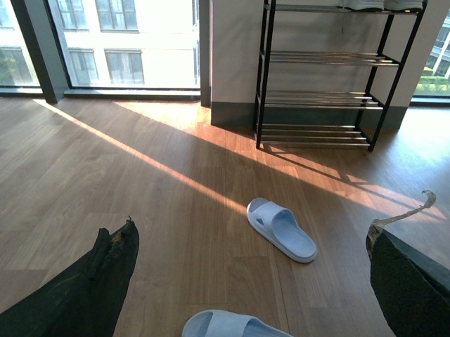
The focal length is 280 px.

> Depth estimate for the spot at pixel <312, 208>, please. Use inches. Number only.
33.2
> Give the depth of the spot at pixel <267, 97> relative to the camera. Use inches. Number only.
48.9
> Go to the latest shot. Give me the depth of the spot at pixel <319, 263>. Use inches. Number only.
27.1
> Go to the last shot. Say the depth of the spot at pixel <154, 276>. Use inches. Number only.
25.6
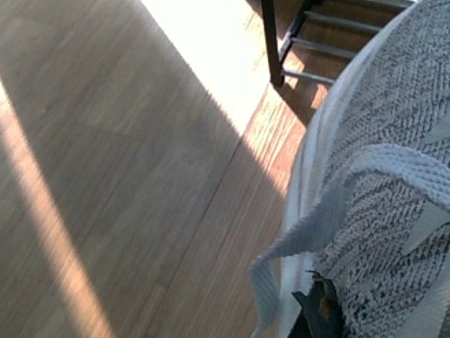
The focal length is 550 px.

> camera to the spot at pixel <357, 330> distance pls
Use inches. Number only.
3.1
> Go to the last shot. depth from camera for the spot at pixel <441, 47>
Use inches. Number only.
4.6
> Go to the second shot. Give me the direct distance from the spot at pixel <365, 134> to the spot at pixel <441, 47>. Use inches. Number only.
1.1
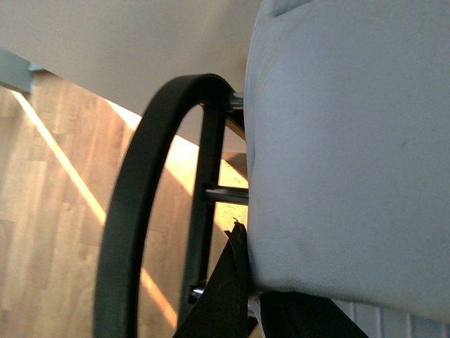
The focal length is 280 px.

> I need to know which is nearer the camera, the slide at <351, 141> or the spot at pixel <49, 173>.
slide at <351, 141>
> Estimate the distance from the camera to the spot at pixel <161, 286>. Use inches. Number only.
29.2
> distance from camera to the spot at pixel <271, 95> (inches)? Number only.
3.0
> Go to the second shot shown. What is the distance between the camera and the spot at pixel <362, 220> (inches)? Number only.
3.7
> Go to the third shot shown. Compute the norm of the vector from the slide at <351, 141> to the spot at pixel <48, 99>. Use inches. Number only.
48.2
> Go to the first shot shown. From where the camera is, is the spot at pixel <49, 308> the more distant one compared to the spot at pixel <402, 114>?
no
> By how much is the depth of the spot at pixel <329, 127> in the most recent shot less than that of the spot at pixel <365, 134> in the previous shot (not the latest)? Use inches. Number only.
1.9
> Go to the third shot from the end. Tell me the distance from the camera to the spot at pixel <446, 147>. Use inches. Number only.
46.2
